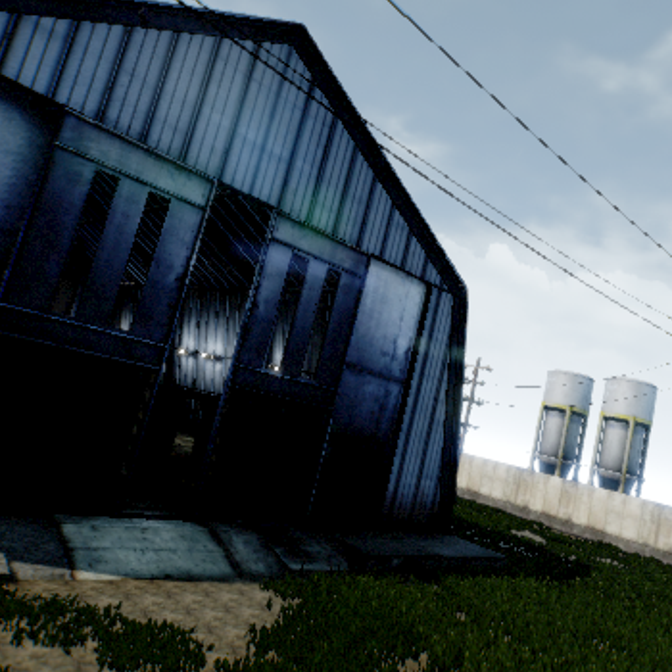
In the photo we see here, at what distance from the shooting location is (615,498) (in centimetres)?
4144

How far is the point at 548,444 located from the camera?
5302cm

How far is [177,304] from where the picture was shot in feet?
63.7

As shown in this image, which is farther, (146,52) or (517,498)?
(517,498)

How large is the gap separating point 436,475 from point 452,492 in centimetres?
125

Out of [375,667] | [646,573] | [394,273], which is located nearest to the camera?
[375,667]

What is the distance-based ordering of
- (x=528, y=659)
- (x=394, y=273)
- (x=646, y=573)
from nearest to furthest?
1. (x=528, y=659)
2. (x=394, y=273)
3. (x=646, y=573)

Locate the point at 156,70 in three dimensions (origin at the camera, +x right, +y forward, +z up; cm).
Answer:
(-521, 1864, 792)

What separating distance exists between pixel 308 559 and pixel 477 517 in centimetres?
2364

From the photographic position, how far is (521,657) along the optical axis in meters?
14.7

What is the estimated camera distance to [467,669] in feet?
43.2

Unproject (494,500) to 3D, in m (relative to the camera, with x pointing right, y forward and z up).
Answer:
(12.95, 48.77, -13.14)

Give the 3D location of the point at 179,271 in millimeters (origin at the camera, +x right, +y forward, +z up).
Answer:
(-4672, 19369, 2006)

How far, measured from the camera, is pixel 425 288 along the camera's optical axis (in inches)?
1039

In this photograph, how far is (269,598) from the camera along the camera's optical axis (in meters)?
15.5

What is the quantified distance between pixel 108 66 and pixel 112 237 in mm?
4798

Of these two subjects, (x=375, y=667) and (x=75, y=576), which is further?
(x=75, y=576)

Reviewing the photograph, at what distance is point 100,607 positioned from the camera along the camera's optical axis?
13.6 m

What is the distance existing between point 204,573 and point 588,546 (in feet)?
88.0

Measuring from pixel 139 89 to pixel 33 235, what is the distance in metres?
5.26

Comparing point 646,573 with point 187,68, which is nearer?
point 187,68

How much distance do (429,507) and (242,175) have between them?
53.8 ft

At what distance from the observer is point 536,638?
16.3m
